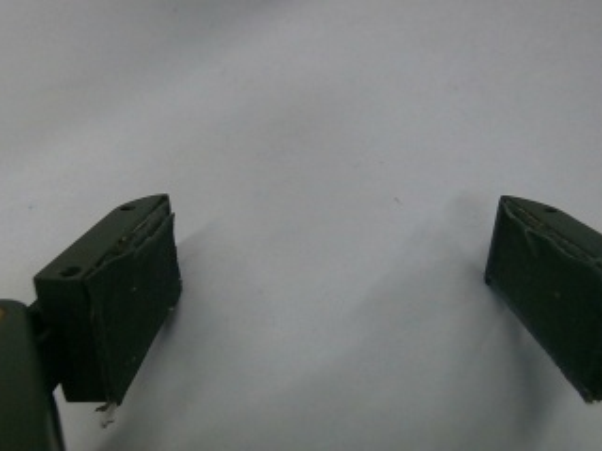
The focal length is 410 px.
Find the depth of the spot at (405, 414). [inches] Tell me briefly. Depth: 3.5 inches.
Estimate depth: the spot at (211, 145). [inches] Tell me briefly. 4.8 inches.
Estimate how far the spot at (162, 188) lies from the spot at (448, 389) in the physical scene. [inches] Tell me briefly. ~3.5 inches
